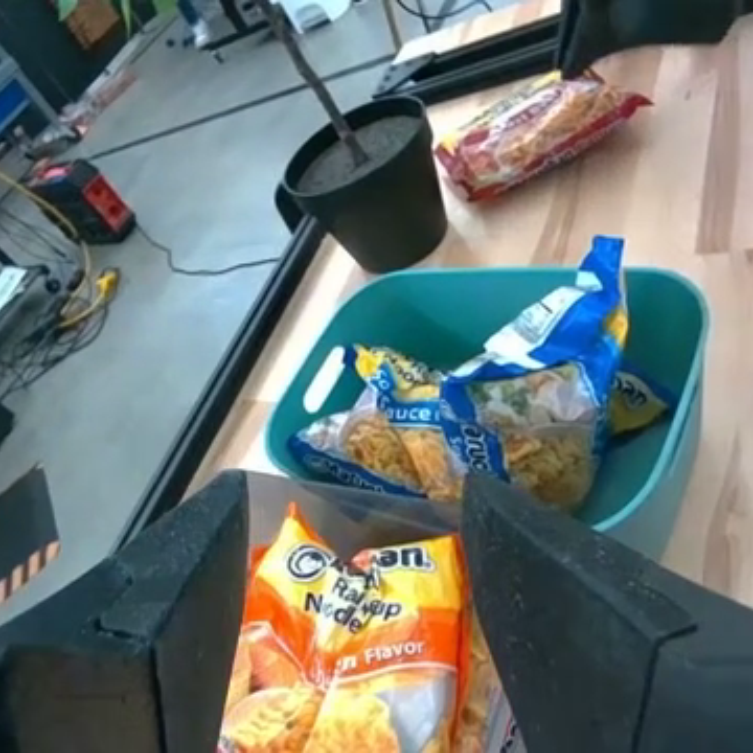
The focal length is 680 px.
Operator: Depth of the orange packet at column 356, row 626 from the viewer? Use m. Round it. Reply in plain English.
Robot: 0.27m, roughly.
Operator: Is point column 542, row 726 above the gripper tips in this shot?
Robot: No.
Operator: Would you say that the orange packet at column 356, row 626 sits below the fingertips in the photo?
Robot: Yes.
